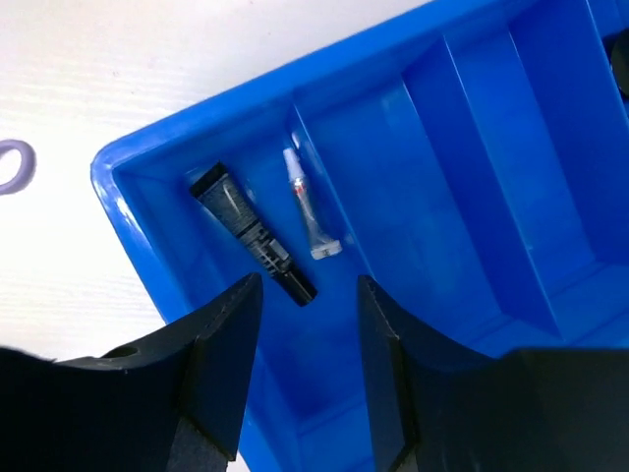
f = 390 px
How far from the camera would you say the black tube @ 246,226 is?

23.1 cm

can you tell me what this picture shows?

a black gripper is held over a blue divided tray with two small tubes in one compartment, and a purple ring sits on the white surface outside it.

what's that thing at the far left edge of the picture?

it's a light purple ring, partly cut off by the edge.

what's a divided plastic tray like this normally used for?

sorting and storing small items

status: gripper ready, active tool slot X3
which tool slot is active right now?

slot X3

